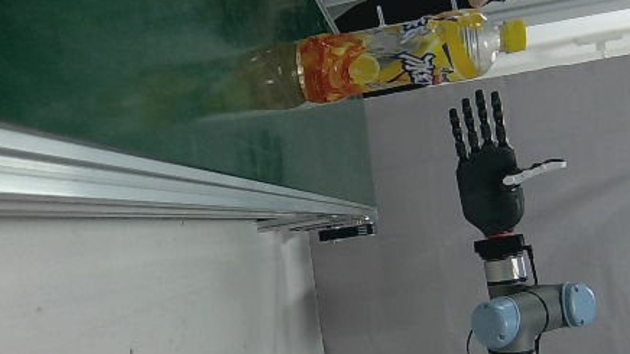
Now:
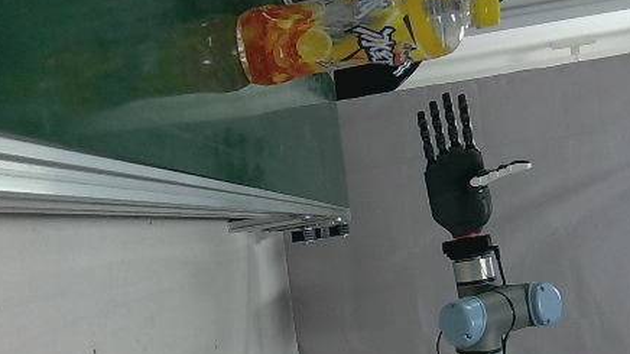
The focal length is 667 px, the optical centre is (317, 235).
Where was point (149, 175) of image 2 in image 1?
[200, 178]
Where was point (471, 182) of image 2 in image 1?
[504, 181]
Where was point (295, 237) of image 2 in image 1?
[322, 237]
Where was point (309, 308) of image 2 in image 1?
[335, 307]
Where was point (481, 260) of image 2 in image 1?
[513, 260]
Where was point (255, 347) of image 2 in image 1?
[282, 346]
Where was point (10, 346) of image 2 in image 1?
[52, 346]
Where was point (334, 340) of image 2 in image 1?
[360, 339]
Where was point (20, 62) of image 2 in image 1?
[84, 67]
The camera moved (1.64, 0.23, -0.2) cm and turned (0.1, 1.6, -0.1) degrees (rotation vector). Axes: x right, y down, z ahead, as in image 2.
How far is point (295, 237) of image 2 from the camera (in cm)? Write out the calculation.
Same point in image 1: (322, 237)
Lens distortion: small
With the camera's turn undone = (322, 237) rotated by (-0.1, -1.6, 0.1) degrees = (303, 238)
Disparity in x = 303 - 295 = 8 px, too small to triangulate
Depth ≈ 130.5 cm
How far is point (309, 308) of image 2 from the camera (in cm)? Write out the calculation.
Same point in image 1: (335, 307)
Lens distortion: small
With the camera's turn undone = (335, 307) rotated by (-0.1, -1.6, 0.1) degrees = (316, 308)
Disparity in x = 316 - 309 = 7 px, too small to triangulate
Depth ≈ 163.9 cm
